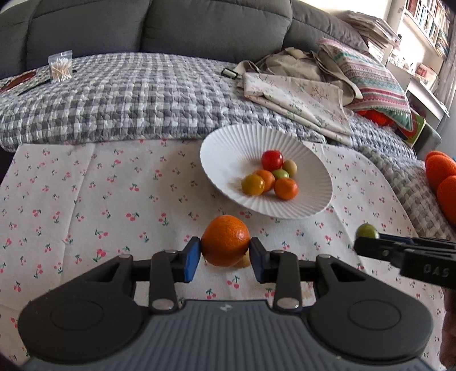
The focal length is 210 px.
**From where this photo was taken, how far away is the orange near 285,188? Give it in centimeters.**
29.3 centimeters

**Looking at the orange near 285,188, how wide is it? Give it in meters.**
0.036 meters

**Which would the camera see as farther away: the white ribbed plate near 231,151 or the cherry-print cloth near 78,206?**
the white ribbed plate

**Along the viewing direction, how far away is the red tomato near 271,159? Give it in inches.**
13.3 inches

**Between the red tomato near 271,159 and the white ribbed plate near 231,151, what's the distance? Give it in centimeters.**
6.7 centimeters

